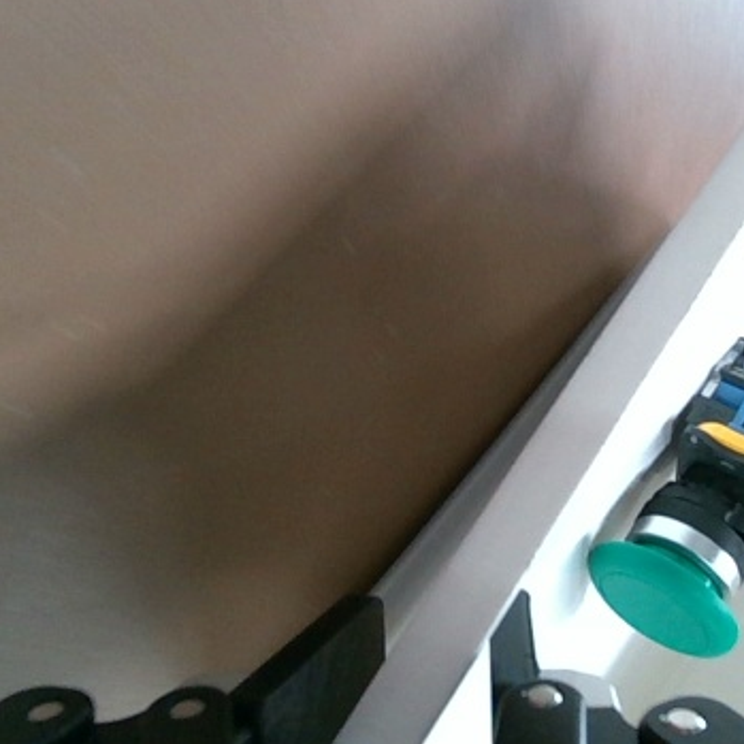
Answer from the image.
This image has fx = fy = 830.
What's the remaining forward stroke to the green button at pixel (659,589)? Roughly 2.4 cm
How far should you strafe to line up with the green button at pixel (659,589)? Right: 5.1 cm
